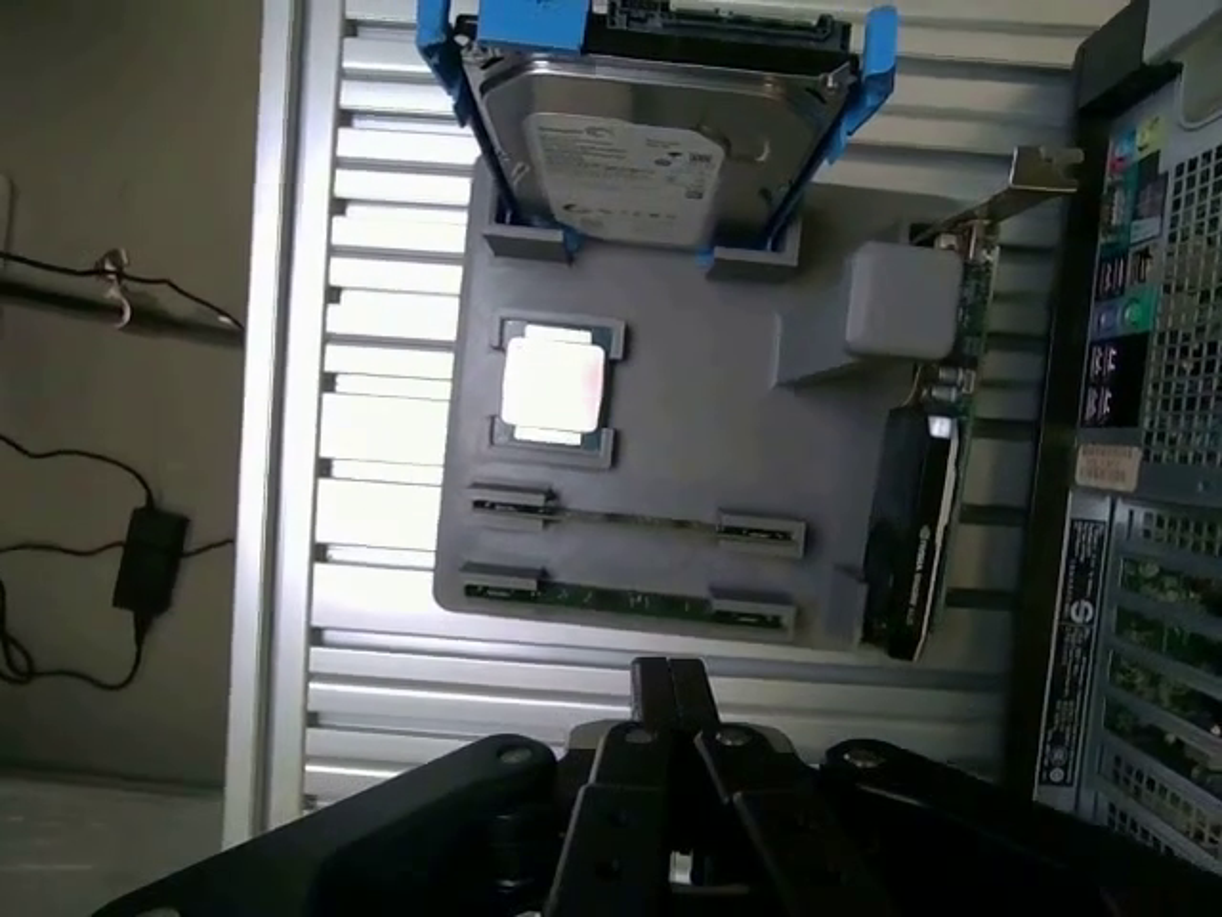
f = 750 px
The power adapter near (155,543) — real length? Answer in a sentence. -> I'd say 192 mm.
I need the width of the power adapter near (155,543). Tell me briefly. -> Maybe 97 mm.
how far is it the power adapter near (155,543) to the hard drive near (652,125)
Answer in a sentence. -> It comes to 1278 mm.
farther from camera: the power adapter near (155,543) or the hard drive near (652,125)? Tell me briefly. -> The power adapter.
